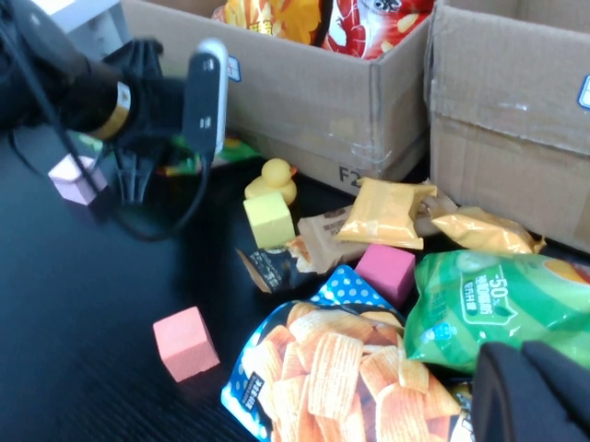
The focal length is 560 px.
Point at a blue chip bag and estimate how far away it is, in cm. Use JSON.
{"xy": [267, 356], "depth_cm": 39.2}
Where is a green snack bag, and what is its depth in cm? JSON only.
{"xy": [480, 298], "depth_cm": 35.7}
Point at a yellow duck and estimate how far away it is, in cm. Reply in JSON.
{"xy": [277, 174], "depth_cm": 53.6}
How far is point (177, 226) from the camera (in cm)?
55.3
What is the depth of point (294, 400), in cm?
37.4
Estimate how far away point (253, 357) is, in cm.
39.7
